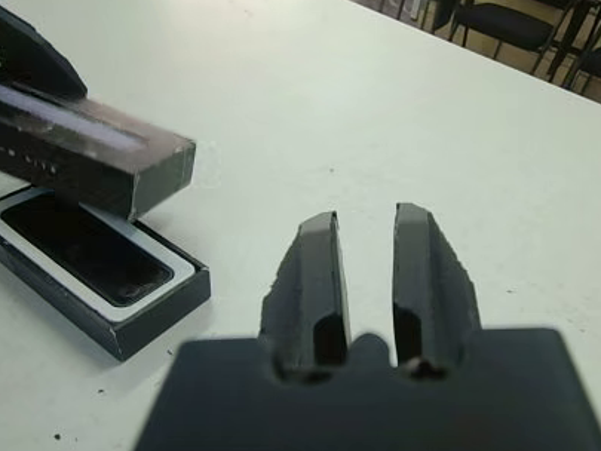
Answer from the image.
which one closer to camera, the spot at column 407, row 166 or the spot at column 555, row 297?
the spot at column 555, row 297

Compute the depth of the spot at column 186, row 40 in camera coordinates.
48.8 centimetres

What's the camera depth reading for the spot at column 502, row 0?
219.2 centimetres

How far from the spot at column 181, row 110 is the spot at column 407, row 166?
18.6 centimetres

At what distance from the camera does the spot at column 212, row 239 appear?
26.7 centimetres

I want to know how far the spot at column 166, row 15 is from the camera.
54.3 centimetres

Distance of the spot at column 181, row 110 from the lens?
37.7 centimetres

